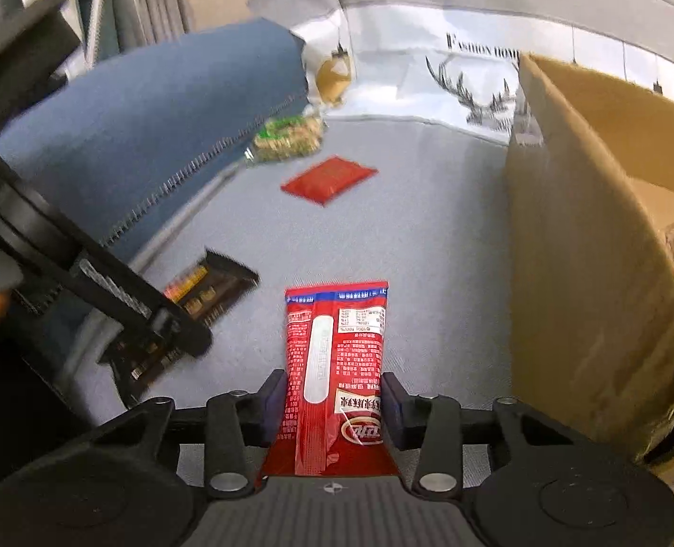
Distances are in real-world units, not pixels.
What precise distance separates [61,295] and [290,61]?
42.2 centimetres

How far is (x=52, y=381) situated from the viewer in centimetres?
18.1

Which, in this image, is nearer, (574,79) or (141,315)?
(141,315)

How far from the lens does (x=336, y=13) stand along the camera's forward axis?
44.7 centimetres

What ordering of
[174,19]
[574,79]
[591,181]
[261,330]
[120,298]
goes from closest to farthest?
[591,181] < [120,298] < [261,330] < [574,79] < [174,19]

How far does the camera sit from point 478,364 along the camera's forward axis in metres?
0.180

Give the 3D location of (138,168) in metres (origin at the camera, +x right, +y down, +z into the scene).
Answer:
(-0.165, -0.090, 0.256)

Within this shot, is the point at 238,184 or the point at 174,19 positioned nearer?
the point at 238,184

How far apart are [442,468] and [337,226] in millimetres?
232

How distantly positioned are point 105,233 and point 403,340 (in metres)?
0.233

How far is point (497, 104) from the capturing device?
0.463 metres

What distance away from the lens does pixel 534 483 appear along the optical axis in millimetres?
49

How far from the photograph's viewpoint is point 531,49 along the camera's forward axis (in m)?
0.417

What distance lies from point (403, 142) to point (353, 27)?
28.4 cm

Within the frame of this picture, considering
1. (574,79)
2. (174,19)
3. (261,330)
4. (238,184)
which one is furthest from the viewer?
(174,19)

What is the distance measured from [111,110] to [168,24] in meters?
0.733

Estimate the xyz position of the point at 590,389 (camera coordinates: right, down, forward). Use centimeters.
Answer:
(7.3, 3.2, 7.9)

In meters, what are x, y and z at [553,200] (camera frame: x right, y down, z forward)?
(0.101, -0.036, 0.142)

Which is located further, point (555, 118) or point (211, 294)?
point (211, 294)

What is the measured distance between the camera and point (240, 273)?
0.226 m

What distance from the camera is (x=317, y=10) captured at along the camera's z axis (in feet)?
1.471

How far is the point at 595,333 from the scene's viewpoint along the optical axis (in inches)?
3.24

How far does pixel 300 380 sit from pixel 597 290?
0.112m
